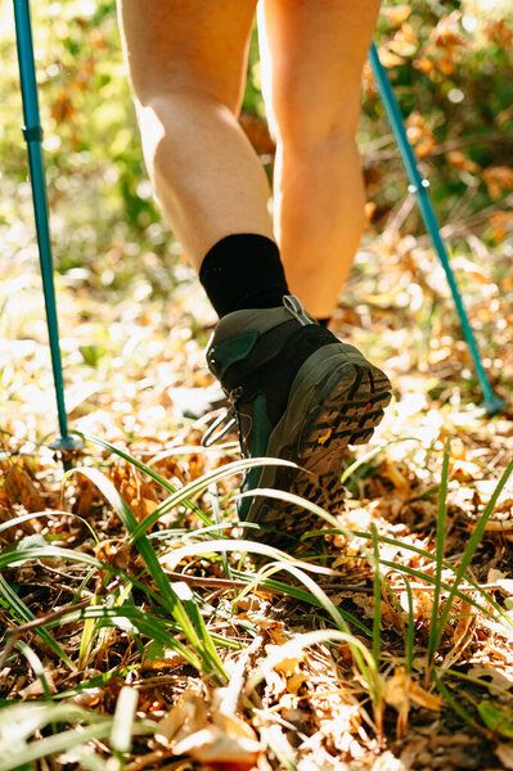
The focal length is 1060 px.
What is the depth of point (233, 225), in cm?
107.3
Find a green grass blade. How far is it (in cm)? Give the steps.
Position in the image: (439, 559)
Endpoints: (426, 682), (449, 438)
Apparent span = √((449 - 426)² + (682 - 438)²) = 245 px
Real span ≈ 21.1 cm
Distance from the camera = focal length · real span / apparent span = 1060 · 21.1 / 245 = 91.3 cm
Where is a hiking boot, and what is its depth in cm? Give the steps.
Position in the image: (293, 406)
Endpoints: (283, 298), (309, 524)
Apparent span = √((309 - 283)² + (524 - 298)²) = 227 px
Real span ≈ 22.6 cm
Distance from the camera = focal length · real span / apparent span = 1060 · 22.6 / 227 = 105.5 cm
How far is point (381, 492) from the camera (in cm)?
132.6
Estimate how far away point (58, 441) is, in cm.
126.3
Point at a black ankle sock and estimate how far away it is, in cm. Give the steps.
Position in the image: (243, 274)
Endpoints: (199, 276), (283, 271)
Apparent span = √((283 - 199)² + (276 - 271)²) = 84 px
Real span ≈ 8.5 cm
Distance from the camera = focal length · real span / apparent span = 1060 · 8.5 / 84 = 107.3 cm
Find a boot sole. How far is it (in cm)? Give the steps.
Position in the image: (319, 436)
Endpoints: (270, 539), (358, 351)
Apparent span = √((358 - 270)² + (539 - 351)²) = 208 px
Real span ≈ 20.1 cm
Distance from the camera = focal length · real span / apparent span = 1060 · 20.1 / 208 = 102.4 cm
